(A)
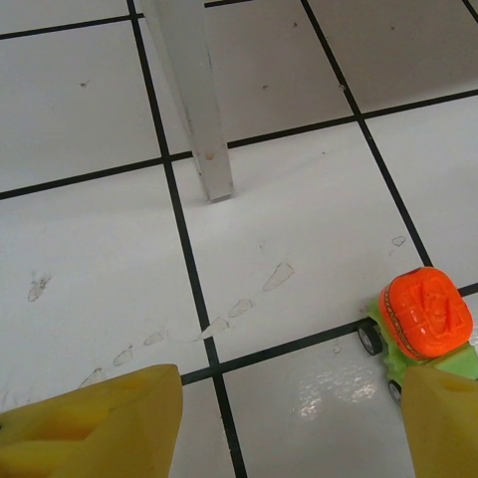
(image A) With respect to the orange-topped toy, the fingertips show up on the left side of the frame.
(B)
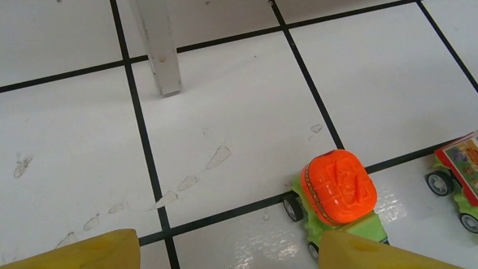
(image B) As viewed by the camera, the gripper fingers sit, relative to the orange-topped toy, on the left.
